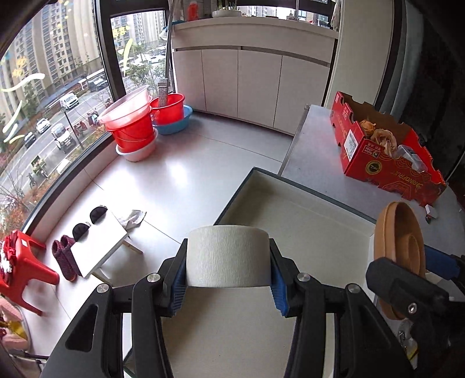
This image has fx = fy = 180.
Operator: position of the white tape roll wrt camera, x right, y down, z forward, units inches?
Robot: [-0.1, 1.1, 3.2]
